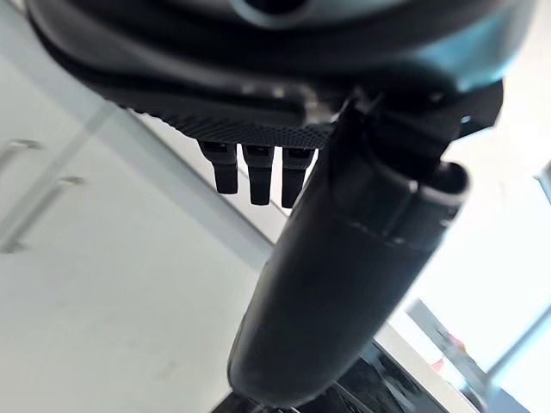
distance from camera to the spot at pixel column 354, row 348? roughly 71 mm
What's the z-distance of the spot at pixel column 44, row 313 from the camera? roughly 384 mm
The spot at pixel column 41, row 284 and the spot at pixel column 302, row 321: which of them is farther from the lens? the spot at pixel column 41, row 284
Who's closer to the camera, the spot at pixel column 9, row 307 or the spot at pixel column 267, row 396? the spot at pixel column 267, row 396
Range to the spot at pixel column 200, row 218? roughly 382 mm
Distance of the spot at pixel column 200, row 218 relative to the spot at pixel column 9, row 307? roughly 305 mm
